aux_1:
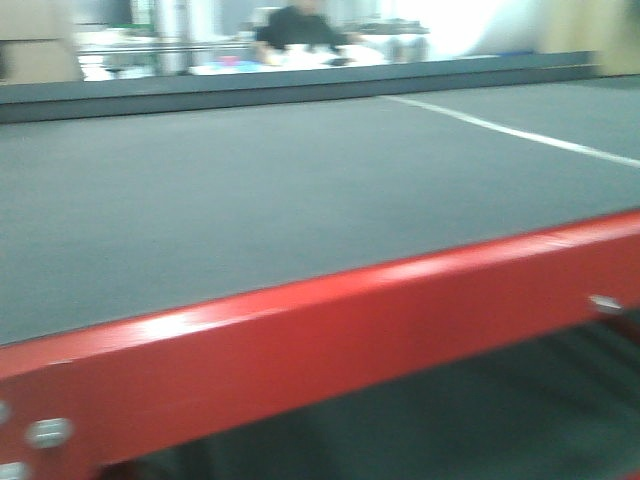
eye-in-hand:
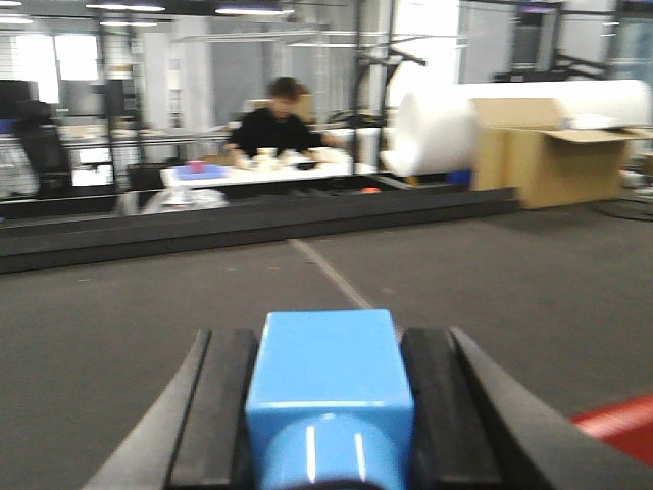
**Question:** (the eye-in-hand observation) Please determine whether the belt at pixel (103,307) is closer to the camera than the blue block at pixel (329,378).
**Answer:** no

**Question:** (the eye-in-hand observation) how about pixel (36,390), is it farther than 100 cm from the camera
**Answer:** no

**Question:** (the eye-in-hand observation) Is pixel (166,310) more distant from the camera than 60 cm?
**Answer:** yes

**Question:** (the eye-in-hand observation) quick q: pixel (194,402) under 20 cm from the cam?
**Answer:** yes

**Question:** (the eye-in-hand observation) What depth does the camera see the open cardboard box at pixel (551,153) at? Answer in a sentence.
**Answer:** That's 147.5 cm.

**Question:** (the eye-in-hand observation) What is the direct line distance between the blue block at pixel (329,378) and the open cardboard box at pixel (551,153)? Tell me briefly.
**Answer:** Looks like 155.1 cm.

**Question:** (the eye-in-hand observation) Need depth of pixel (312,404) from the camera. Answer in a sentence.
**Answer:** Pixel (312,404) sits about 8.4 cm away.

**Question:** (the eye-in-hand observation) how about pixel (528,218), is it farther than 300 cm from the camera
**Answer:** no

